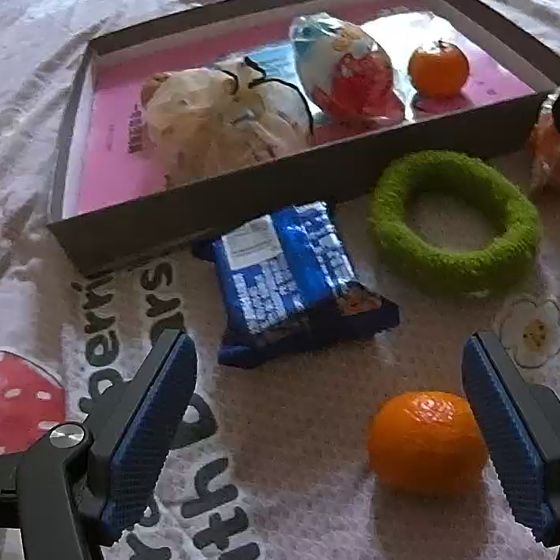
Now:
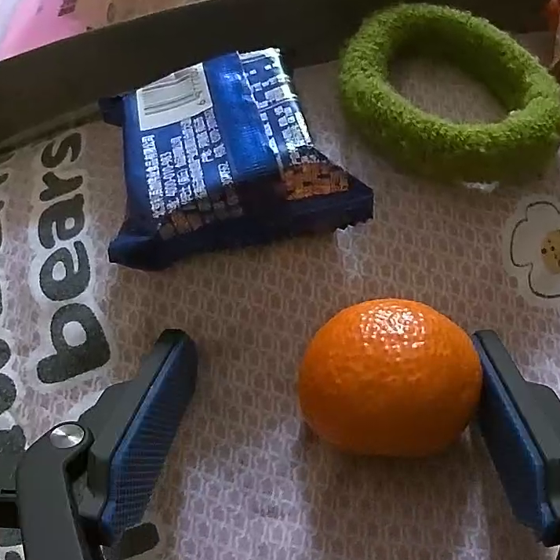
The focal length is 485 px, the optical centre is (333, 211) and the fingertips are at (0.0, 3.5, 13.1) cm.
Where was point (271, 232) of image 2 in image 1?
[330, 338]
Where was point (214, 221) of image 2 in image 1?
[292, 334]
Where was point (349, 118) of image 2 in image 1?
[379, 251]
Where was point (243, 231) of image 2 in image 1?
[311, 339]
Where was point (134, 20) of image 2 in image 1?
[211, 179]
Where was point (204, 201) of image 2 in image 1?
[285, 322]
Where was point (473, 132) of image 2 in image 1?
[467, 259]
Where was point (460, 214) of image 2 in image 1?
[461, 315]
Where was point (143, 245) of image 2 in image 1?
[241, 352]
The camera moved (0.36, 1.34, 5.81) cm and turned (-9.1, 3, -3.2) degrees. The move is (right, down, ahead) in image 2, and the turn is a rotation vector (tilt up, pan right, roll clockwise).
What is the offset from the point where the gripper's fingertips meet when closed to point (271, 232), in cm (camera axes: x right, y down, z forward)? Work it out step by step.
Match in image 1: (330, 338)
Lens distortion: small
Without the rotation = (330, 338) rotated by (9.1, -3, 3.2) degrees = (300, 257)
Disparity in x = 300 - 271 = 29 px
Pixels from centre = 300 - 333 = -33 px
Depth = (focal length × move right - pixels from centre × move ahead) / disparity = (485 × 0.36 - (-33) × 5.81) / 29 = (174.6 - (-191.73)) / 29 = 366.33 / 29 = 12.6 cm
Right of the camera = (x - centre x) × depth / focal length = (271 - 333) × 12.6 / 485 = -1.6 cm
Down from the camera = (y - centre y) × depth / focal length = (232 - 211) × 12.6 / 485 = 0.5 cm
Offset = (right, down, depth) - fingertips = (-1.6, 0.5, 12.6) - (0.0, 3.5, 13.1) = (-1.6, -3.0, -0.5) cm
Between the fingers? no
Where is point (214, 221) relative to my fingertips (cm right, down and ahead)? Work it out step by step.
Match in image 1: (292, 334)
Lens distortion: small
Without the rotation = (292, 334) rotated by (9.1, -3, 3.2) degrees = (263, 252)
Disparity in x = 263 - 214 = 49 px
Pixels from centre = 263 - 333 = -70 px
Depth = (focal length × move right - pixels from centre × move ahead) / disparity = (485 × 0.36 - (-70) × 5.81) / 49 = (174.6 - (-406.7)) / 49 = 581.3 / 49 = 11.9 cm
Right of the camera = (x - centre x) × depth / focal length = (214 - 333) × 11.9 / 485 = -2.9 cm
Down from the camera = (y - centre y) × depth / focal length = (221 - 211) × 11.9 / 485 = 0.2 cm
Offset = (right, down, depth) - fingertips = (-2.9, 0.2, 11.9) - (0.0, 3.5, 13.1) = (-2.9, -3.3, -1.2) cm
Between the fingers? no
